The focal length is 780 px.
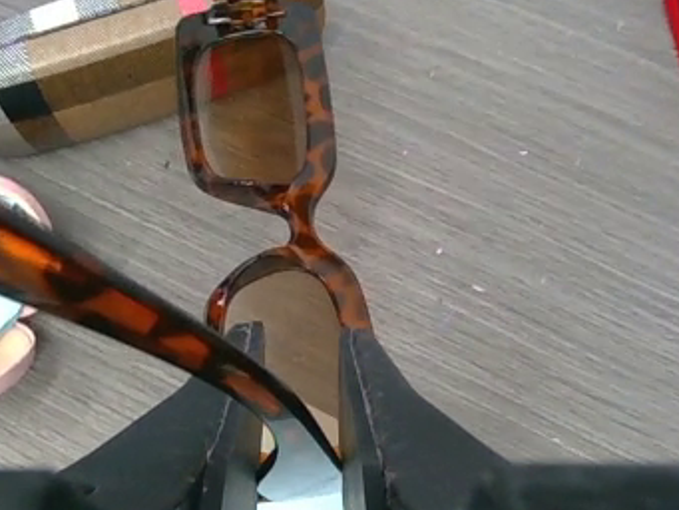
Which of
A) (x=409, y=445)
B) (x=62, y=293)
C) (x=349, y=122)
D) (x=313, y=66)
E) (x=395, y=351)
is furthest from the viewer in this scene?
(x=349, y=122)

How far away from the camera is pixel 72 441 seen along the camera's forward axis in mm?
295

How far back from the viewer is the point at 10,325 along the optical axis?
298mm

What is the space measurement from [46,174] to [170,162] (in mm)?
54

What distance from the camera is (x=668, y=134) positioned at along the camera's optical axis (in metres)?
0.336

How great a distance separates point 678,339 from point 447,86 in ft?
0.463

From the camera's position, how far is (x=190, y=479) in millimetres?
76

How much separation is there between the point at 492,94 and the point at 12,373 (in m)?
0.225

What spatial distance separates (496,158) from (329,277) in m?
0.153

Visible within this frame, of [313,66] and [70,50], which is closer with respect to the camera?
[313,66]

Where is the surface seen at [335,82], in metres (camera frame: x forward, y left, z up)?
(0.346, 0.002, 0.076)

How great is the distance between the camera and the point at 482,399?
300mm

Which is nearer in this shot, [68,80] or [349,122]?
[68,80]

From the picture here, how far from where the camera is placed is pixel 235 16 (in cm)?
22.0

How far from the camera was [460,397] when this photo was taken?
300mm

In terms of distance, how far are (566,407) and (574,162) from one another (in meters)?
0.103

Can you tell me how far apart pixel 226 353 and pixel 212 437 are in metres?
0.011

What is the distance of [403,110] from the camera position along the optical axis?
341 mm

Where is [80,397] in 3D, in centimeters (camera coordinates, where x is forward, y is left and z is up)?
(30.0, 10.0, -5.5)

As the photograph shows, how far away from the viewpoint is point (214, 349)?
0.082 m

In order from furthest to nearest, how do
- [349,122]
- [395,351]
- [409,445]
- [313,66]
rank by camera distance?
[349,122]
[395,351]
[313,66]
[409,445]

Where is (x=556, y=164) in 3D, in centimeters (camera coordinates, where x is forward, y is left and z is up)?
(33.2, -9.1, 3.8)

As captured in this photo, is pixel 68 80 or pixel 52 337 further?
pixel 52 337
